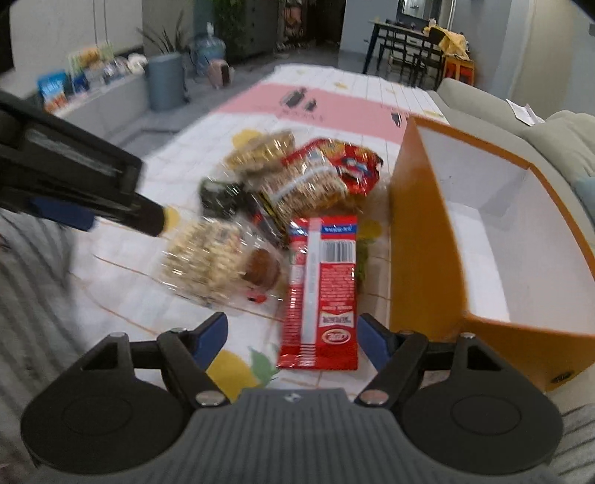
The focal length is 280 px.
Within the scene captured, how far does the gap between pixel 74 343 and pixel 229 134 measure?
1.237ft

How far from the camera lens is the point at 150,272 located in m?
0.23

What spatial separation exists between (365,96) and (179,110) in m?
1.36

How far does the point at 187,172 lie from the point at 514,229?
0.46 m

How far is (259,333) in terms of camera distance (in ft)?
0.67

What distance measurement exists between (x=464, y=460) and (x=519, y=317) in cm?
28.3

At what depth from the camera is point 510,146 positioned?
0.58 meters

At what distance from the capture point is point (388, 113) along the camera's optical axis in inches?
22.68

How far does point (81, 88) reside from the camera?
1.07 m

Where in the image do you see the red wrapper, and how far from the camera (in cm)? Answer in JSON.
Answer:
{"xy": [319, 293], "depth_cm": 20.0}

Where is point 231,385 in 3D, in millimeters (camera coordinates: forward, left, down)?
(176, 44, 95)

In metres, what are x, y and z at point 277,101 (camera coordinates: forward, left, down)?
(0.560, 0.037, -0.331)

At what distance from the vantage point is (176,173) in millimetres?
341

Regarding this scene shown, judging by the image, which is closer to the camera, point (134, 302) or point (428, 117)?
point (134, 302)

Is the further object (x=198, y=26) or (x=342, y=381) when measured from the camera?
(x=198, y=26)

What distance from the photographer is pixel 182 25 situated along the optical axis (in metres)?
1.53

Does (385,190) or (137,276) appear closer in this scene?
(137,276)

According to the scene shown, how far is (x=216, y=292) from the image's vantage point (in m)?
0.21
